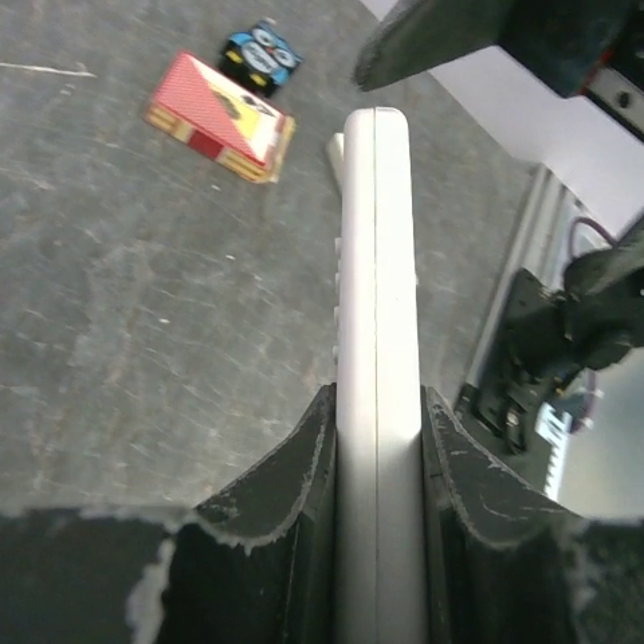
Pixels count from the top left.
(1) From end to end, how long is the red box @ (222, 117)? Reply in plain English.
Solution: Approximately 4 inches.
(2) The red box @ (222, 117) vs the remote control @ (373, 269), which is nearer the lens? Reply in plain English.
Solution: Going with the remote control.
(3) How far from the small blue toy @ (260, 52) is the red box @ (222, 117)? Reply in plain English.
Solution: That's roughly 4 inches.
